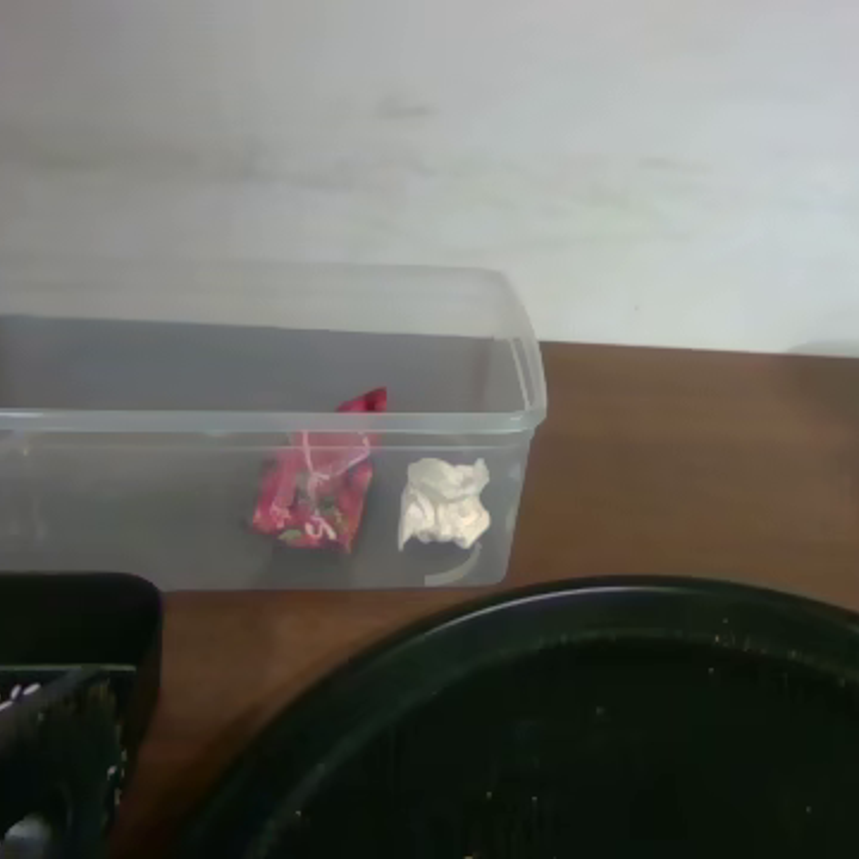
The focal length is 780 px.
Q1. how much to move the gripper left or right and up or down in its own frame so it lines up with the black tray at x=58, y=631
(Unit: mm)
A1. Left: 171 mm / down: 128 mm

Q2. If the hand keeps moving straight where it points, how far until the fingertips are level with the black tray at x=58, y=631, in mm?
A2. About 162 mm

